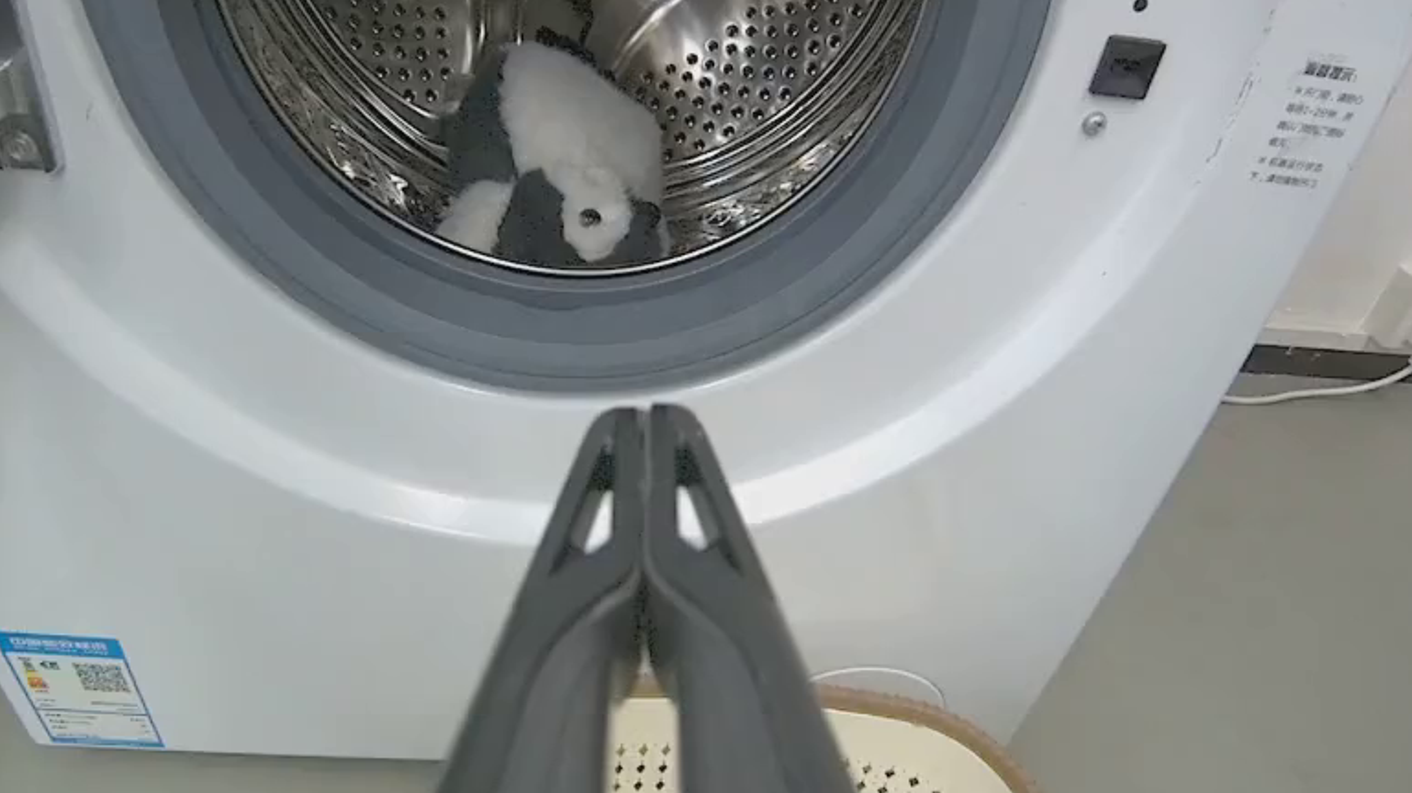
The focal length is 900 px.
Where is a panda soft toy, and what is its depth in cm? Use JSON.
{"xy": [555, 155], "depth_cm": 56.0}
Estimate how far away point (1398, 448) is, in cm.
97.8
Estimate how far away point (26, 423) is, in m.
0.386
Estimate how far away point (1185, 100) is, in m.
0.332
